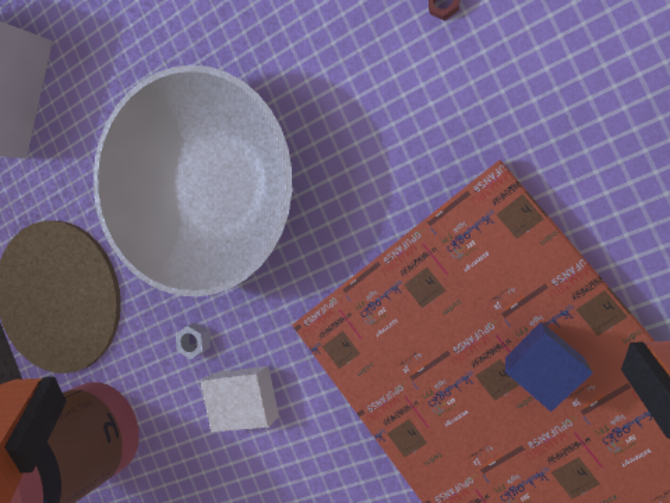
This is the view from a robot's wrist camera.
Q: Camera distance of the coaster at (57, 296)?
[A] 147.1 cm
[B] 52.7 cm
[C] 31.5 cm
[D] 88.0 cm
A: [C] 31.5 cm
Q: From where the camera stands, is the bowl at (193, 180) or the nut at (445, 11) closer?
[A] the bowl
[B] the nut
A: [B] the nut
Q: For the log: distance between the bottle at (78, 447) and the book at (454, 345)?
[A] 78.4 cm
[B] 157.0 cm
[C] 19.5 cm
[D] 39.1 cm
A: [C] 19.5 cm
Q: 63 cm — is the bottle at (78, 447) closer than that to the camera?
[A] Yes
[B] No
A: [A] Yes
